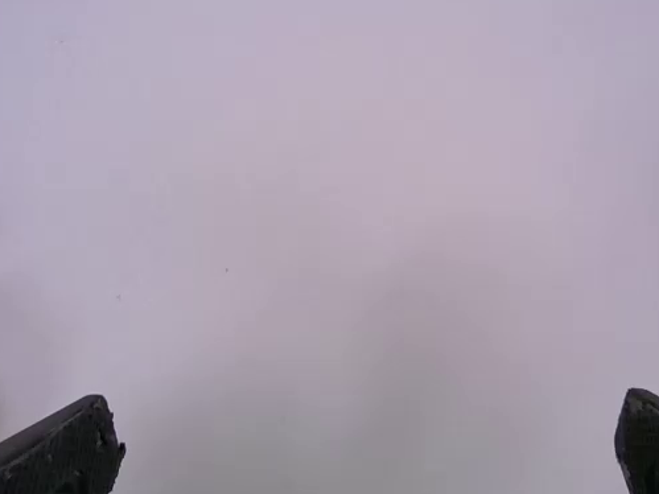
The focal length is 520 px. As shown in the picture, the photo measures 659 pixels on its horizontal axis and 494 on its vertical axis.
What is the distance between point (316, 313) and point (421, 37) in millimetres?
137

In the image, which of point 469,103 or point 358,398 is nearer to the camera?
point 358,398

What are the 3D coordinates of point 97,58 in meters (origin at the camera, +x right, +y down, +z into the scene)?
(-0.091, -0.074, 0.207)

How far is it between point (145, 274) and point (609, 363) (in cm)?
18.4

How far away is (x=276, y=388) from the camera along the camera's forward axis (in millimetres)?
183

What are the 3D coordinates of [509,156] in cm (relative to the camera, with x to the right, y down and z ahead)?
(8.0, -4.0, 22.4)

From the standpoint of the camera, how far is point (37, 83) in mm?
200

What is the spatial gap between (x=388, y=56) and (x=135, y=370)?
0.539 ft

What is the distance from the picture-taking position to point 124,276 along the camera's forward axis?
0.610 feet

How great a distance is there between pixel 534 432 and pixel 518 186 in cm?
10.1

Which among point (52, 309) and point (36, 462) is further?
point (52, 309)

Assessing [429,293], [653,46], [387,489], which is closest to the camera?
[387,489]

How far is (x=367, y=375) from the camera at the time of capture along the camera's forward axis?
0.620ft

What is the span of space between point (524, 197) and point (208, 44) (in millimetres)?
149

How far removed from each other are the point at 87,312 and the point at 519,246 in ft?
0.545

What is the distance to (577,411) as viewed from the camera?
0.197 meters

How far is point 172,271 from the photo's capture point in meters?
0.189

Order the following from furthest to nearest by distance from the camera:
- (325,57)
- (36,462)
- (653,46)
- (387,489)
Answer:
(653,46), (325,57), (387,489), (36,462)

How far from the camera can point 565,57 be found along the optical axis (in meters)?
0.246

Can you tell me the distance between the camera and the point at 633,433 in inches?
3.42

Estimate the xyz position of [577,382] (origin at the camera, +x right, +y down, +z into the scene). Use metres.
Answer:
(0.099, 0.054, 0.200)

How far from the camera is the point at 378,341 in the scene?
0.633 ft

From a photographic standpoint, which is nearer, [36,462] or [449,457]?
[36,462]
